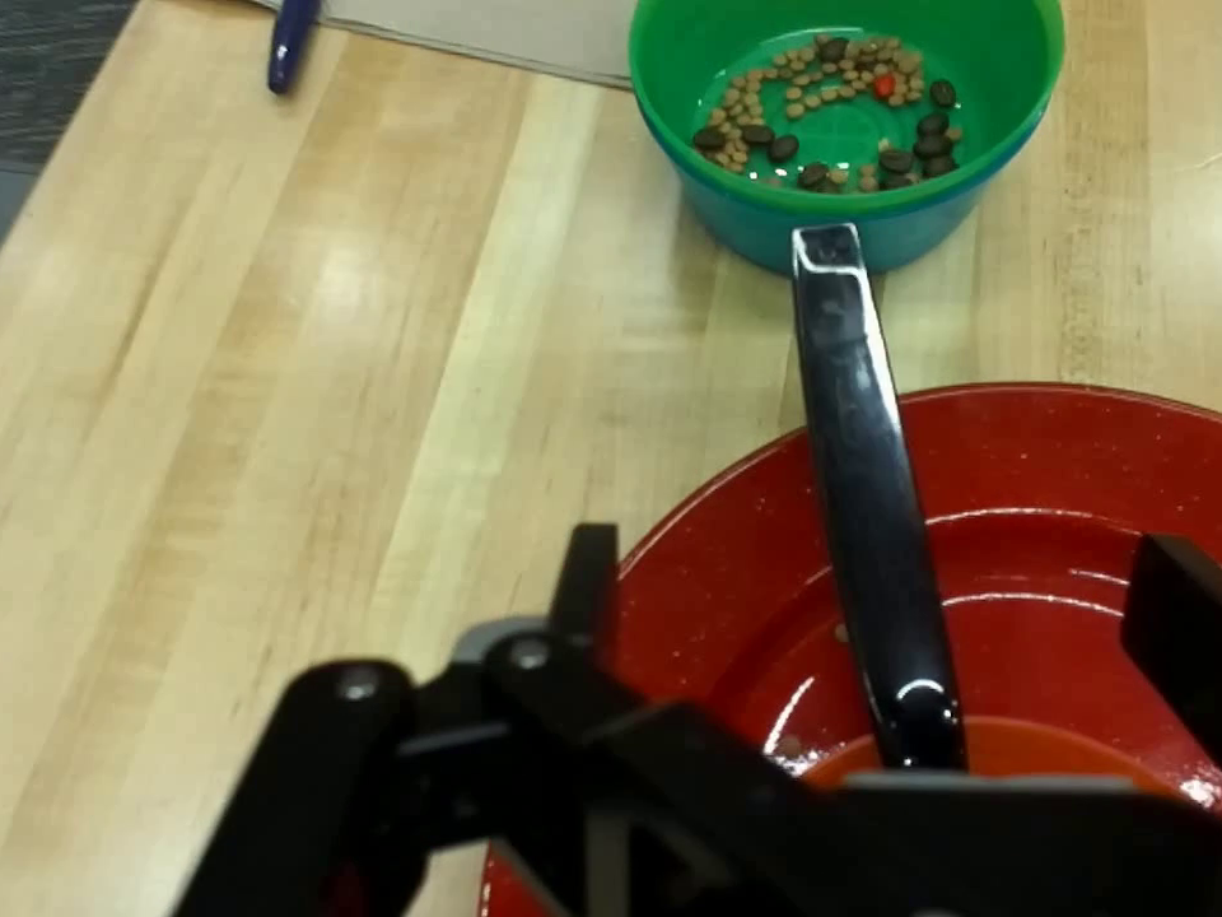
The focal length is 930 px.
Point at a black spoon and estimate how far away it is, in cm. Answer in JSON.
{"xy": [867, 470], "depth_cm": 18.6}
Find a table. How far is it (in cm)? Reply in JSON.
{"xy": [336, 383], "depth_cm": 29.7}
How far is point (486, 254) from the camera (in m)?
0.312
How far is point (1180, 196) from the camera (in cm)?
29.6
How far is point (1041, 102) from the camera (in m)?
0.245
